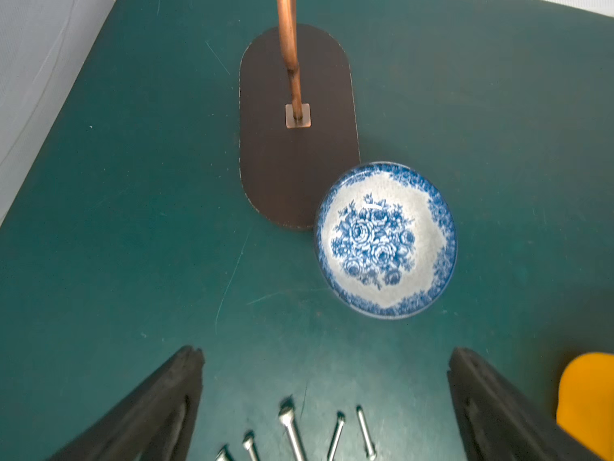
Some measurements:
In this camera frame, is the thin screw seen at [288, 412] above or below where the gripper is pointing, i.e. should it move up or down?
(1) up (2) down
2

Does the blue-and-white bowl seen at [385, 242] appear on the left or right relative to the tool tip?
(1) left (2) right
2

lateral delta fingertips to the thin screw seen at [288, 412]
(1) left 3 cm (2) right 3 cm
1

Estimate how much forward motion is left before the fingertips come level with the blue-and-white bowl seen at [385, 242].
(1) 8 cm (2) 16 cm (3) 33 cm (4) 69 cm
2

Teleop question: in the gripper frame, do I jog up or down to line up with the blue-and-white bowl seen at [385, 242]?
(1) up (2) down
2

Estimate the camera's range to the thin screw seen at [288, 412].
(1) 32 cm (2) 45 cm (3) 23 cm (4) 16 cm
3

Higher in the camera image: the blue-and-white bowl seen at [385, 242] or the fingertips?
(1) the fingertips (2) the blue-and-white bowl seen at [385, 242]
2

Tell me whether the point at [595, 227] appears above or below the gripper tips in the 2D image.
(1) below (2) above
2

